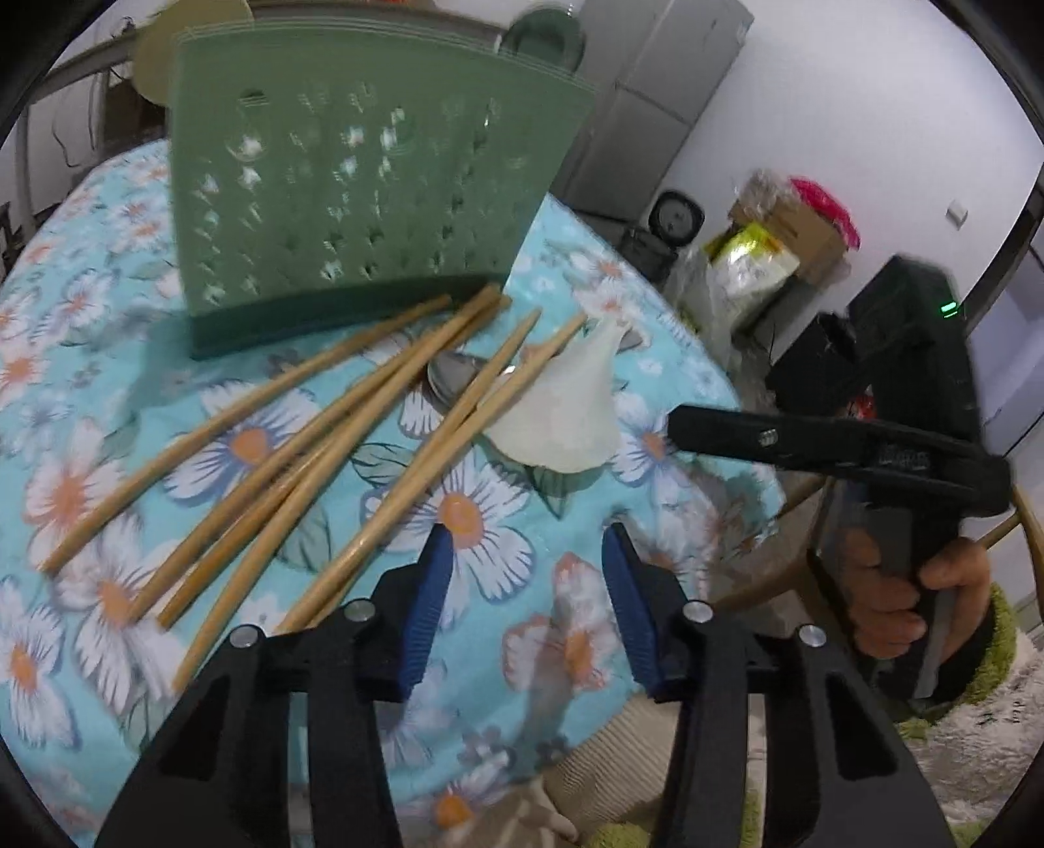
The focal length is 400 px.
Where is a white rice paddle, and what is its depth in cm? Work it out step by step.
Pixel: (563, 425)
Opposite edges: (544, 370), (620, 441)
Size in the image = sqrt((620 - 544)^2 + (441 - 370)^2) = 104 px
Physical size ≈ 5.2 cm
Distance from the camera = focal length * physical size / size in the image = 400 * 5.2 / 104 = 20.0 cm
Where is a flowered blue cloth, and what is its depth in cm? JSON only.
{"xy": [520, 696], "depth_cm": 11.5}
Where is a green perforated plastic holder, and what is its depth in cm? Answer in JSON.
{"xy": [357, 172], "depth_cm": 12.0}
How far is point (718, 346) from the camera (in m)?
1.19
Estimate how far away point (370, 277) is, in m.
0.17
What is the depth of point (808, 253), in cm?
118.2
